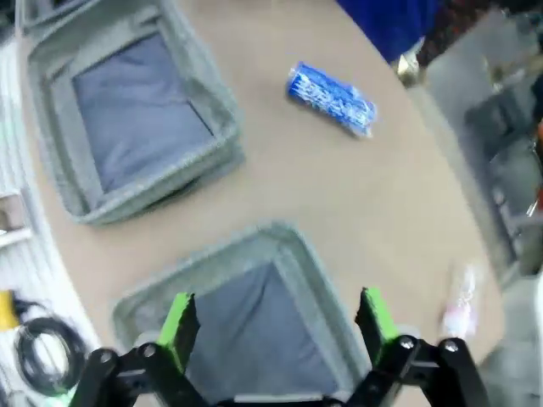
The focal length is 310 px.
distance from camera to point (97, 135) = 369 mm
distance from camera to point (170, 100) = 395 mm
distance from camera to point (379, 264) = 405 mm
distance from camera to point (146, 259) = 355 mm
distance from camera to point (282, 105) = 424 mm
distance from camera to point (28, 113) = 359 mm
